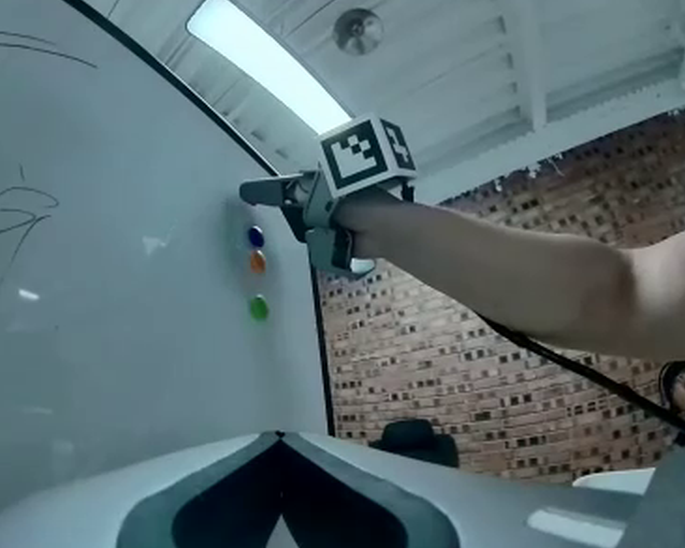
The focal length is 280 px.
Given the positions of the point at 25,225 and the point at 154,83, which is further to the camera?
the point at 154,83

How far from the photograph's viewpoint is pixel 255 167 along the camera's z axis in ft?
1.427

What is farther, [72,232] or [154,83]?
[154,83]

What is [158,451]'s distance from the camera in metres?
0.154

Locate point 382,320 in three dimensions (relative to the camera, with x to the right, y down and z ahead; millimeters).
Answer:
(293, 333, 2037)

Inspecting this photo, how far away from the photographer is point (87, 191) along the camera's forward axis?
0.514 feet

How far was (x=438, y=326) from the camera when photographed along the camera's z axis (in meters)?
1.834

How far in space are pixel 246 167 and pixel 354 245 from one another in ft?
0.751

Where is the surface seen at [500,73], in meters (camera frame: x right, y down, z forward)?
(1.068, -1.292, 1.600)

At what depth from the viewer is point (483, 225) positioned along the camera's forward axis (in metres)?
0.262

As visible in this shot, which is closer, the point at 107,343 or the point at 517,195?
the point at 107,343

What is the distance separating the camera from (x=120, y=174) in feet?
0.624

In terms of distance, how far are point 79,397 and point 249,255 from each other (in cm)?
25.7

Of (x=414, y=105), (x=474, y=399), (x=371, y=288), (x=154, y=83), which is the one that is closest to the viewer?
(x=154, y=83)

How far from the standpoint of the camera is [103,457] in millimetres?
116

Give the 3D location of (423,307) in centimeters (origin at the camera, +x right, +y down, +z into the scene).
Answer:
(55.4, 22.2, 192.3)

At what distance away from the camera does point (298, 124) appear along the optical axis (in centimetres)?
179.5

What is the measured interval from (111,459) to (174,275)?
0.158 meters

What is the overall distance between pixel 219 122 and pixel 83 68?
212mm

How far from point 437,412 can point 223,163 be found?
1824 mm

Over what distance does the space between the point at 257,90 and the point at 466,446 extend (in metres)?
2.444

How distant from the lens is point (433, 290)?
1.922 m

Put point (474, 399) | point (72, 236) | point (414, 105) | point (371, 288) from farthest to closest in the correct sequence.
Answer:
point (371, 288) → point (414, 105) → point (474, 399) → point (72, 236)
